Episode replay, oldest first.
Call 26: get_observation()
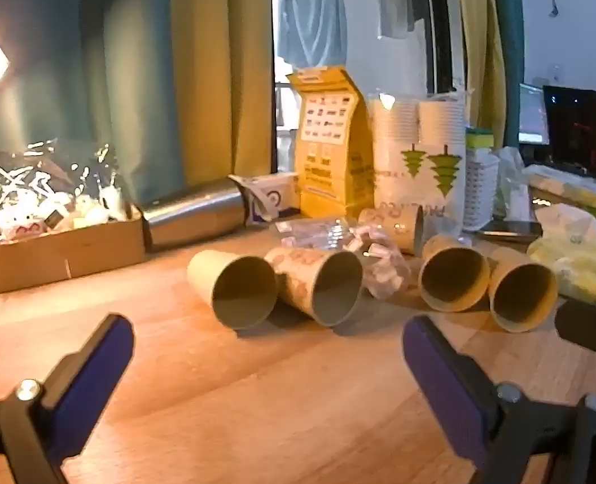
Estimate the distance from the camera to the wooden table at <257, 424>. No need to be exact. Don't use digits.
twenty-one centimetres
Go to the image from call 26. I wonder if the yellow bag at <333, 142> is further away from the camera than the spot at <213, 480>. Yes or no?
yes
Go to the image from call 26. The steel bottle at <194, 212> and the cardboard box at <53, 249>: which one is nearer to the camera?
the cardboard box
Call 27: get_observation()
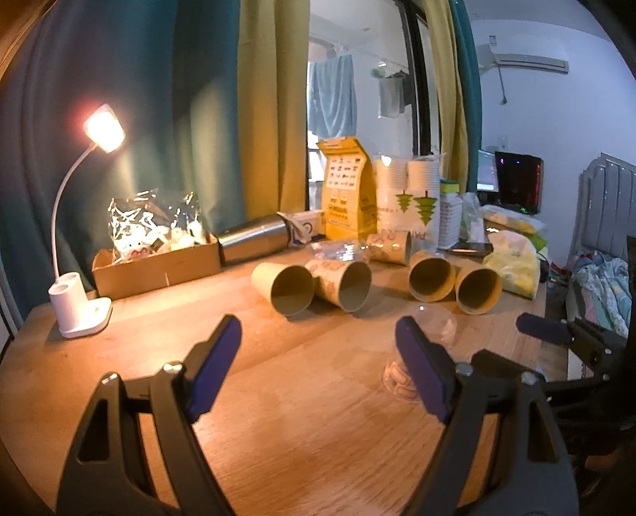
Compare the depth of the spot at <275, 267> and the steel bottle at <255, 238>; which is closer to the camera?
the spot at <275, 267>
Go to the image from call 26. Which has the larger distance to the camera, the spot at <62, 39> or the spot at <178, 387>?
the spot at <62, 39>
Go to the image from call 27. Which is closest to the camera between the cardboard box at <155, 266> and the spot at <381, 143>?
the cardboard box at <155, 266>
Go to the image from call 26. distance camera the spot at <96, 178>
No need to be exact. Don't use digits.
forty-four centimetres
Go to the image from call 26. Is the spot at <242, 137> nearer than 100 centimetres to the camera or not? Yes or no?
yes
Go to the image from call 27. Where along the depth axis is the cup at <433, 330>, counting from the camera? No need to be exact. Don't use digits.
twenty-eight centimetres
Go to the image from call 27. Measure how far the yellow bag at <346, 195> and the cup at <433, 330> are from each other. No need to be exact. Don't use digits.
thirty-seven centimetres
